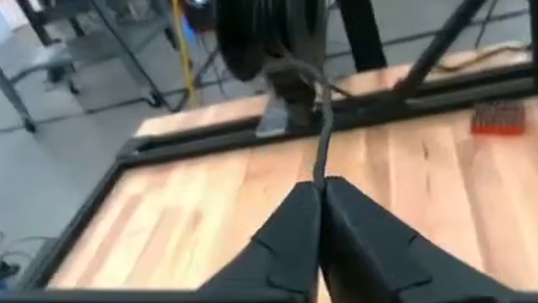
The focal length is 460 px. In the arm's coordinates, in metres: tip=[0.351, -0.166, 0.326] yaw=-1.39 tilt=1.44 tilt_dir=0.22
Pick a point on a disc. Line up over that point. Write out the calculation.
Disc: at (240, 44)
Where the gripper would land: below the picture
Offset right in the picture ≈ -0.025 m
Offset up in the picture ≈ 0.116 m
Picture right, in the arm's axes = (cos(yaw), sin(yaw)) = (cos(-1.39), sin(-1.39)) = (0.180, -0.984)
Picture up, in the arm's axes = (-sin(yaw), cos(yaw)) = (0.984, 0.180)
Move = offset right * picture right + offset up * picture up = -0.025 * (0.180, -0.984) + 0.116 * (0.984, 0.180) = (0.110, 0.045) m
New position = tip + move = (0.351, -0.166) + (0.110, 0.045) = (0.461, -0.121) m
Length of the move = sqrt(0.110^2 + 0.045^2) = 0.119 m
Lined up already (within 0.02 m)? 0.119 >= 0.02, so no
